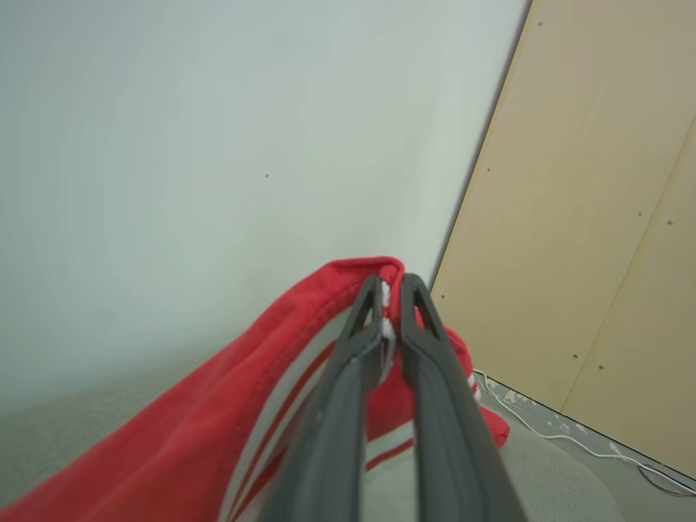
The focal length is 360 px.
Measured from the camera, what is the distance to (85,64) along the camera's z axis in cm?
34.5

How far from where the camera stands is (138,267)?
0.476 metres

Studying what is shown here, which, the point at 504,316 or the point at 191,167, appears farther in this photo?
the point at 504,316

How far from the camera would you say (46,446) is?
0.913 ft

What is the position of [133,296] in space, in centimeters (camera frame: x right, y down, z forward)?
(-27.9, 4.7, 48.7)

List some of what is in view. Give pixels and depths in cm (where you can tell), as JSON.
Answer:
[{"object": "tan panel", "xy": [646, 182], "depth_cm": 70.0}, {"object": "pale wall", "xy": [138, 144], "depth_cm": 41.2}, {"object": "red cloth", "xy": [212, 436]}]

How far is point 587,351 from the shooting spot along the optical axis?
0.796 meters

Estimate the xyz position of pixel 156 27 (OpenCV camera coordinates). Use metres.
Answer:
(-0.201, -0.245, 0.374)

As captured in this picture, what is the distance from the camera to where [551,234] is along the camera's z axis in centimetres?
81.0

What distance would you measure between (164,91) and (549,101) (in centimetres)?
80.7

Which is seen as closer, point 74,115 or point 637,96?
point 74,115

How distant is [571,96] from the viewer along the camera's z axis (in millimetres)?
763

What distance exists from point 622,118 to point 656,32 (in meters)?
0.193

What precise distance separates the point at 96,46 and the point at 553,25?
3.008 feet

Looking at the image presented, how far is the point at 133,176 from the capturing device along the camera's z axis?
16.69 inches

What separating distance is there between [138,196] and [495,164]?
77.3 centimetres

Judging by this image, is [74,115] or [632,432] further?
[632,432]

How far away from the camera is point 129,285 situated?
1.569ft
